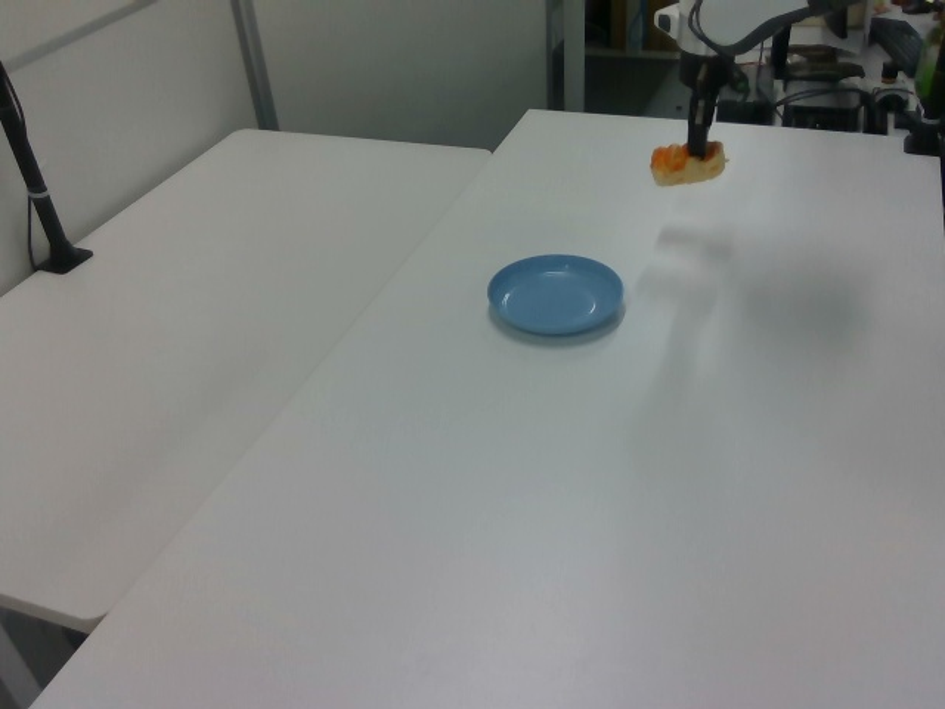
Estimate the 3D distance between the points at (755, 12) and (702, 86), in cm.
21.8
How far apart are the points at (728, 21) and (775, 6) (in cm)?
5.7
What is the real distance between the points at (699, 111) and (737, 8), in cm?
23.7
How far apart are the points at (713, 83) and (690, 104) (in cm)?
5.4
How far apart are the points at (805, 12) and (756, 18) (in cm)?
5.6
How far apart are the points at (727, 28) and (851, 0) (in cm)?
14.2
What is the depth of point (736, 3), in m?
1.053
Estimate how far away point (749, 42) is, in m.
1.078
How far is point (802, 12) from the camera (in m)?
1.019
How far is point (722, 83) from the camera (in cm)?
126.4
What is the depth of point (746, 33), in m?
1.067
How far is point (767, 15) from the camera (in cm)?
104.3
